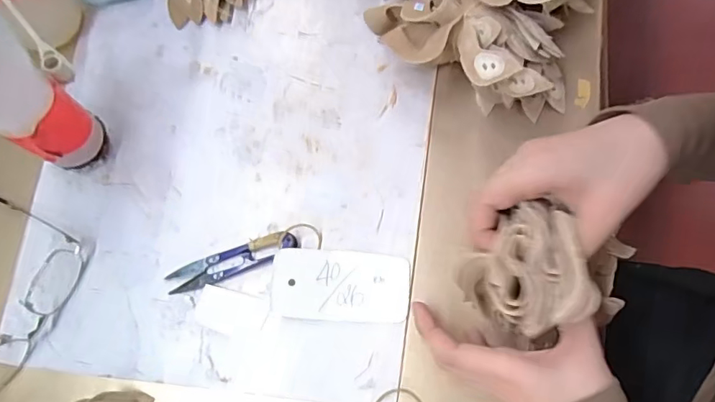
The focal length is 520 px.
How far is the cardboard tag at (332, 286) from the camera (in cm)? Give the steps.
Edge pixels: (271, 283), (410, 290)
Physical span ≈ 10.6 cm
Span in the image = sqrt((410 - 271)^2 + (290 - 283)^2) = 139 px
Distance = focal length * physical span / span in the image = 520 * 10.6 / 139 = 39.7 cm
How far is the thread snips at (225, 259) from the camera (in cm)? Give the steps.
Edge pixels: (171, 289), (299, 242)
Physical span ≈ 10.6 cm
Span in the image = sqrt((299 - 171)^2 + (289 - 242)^2) = 136 px
Distance = focal length * physical span / span in the image = 520 * 10.6 / 136 = 40.5 cm
